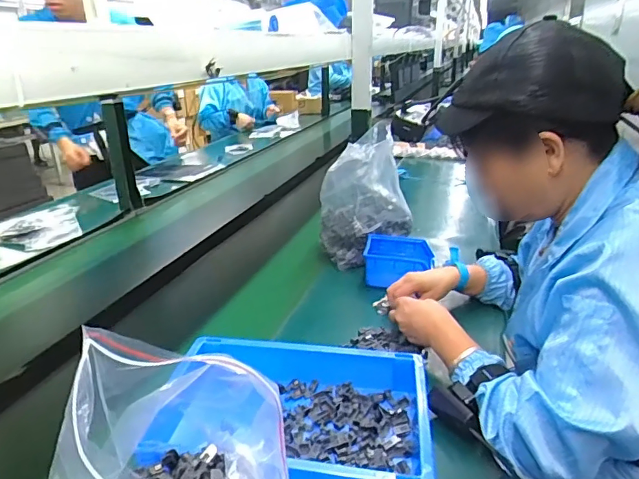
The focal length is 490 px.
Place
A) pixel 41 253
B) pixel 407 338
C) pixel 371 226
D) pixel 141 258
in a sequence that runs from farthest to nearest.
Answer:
pixel 141 258, pixel 41 253, pixel 371 226, pixel 407 338

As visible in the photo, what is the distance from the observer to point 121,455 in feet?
1.259

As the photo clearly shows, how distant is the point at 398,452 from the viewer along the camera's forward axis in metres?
0.551

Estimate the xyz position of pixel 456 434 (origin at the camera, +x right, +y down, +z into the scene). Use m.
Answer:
(0.166, 0.237, 0.594)

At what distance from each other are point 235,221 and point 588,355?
3.304 feet

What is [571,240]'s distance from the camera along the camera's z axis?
0.580 meters

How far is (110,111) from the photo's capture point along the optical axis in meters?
1.337

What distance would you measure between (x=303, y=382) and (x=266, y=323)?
0.691 ft

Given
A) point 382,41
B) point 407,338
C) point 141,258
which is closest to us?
point 407,338

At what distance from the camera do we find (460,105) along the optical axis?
62.2 centimetres

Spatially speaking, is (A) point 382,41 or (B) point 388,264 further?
(A) point 382,41

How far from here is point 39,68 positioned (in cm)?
32.8

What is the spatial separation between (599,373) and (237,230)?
1029mm

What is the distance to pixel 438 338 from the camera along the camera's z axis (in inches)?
27.55

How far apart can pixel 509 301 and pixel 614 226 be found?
1.256 ft

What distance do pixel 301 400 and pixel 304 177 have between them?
47.85 inches

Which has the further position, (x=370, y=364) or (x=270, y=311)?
(x=270, y=311)

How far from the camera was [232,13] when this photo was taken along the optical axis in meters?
1.568

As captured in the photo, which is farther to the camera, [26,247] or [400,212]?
[26,247]

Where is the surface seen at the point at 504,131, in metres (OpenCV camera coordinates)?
(0.224, -0.131, 0.594)

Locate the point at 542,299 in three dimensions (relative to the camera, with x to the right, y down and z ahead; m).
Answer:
(0.259, 0.069, 0.566)

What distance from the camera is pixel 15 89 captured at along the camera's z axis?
309mm

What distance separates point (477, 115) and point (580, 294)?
0.239 m
